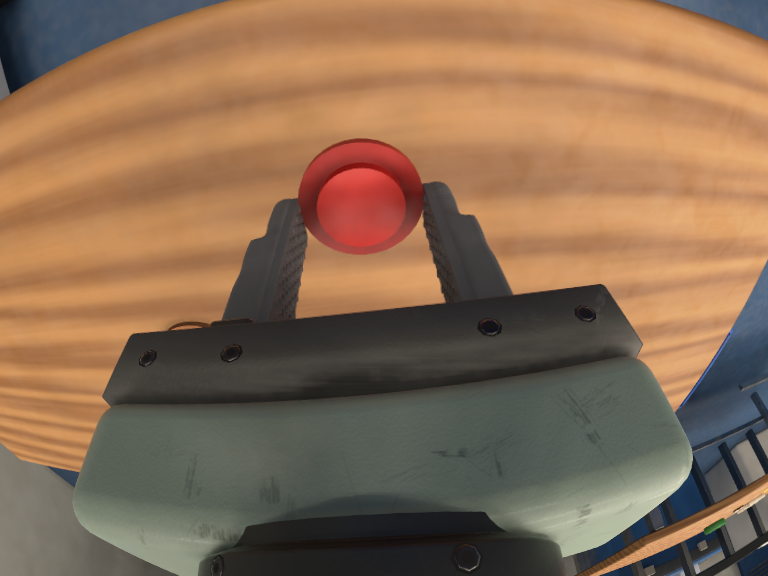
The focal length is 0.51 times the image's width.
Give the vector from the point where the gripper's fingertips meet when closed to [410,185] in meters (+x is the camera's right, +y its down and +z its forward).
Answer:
(0.019, -0.008, -0.011)

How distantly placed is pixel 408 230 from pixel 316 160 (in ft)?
0.157

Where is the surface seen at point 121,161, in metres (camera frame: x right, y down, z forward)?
(-0.162, -0.078, 0.198)

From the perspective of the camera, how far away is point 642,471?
0.150ft

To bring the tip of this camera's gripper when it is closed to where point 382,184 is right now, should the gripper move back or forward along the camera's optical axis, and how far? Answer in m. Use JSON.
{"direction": "back", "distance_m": 0.019}

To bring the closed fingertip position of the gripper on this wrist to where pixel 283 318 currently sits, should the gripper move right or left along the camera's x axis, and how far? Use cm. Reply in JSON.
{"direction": "left", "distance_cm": 2.1}

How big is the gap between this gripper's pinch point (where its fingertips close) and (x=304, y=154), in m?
0.074

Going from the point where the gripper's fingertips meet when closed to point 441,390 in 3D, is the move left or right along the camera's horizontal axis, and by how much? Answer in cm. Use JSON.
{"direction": "right", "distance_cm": 1.8}

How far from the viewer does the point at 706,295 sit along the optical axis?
1.005 feet

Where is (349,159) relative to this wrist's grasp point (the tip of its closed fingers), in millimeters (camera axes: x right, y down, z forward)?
(-4, -16, -20)

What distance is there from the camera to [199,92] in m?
0.180

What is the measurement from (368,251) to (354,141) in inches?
1.91

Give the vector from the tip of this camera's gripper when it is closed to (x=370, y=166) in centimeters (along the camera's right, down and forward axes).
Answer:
(0.4, -1.2, -2.1)

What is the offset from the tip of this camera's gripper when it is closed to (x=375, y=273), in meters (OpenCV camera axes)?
(0.003, 0.022, 0.105)

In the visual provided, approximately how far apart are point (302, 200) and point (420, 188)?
46mm

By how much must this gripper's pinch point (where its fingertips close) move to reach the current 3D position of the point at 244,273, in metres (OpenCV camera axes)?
(-0.034, 0.028, -0.045)

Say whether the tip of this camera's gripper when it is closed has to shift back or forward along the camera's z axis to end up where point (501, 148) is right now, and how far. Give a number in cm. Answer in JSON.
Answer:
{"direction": "forward", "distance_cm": 5.3}

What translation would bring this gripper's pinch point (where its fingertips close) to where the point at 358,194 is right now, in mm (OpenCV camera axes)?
(-1, -2, -19)

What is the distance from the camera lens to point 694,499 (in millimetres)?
2942

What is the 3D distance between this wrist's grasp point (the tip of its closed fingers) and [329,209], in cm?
1.9
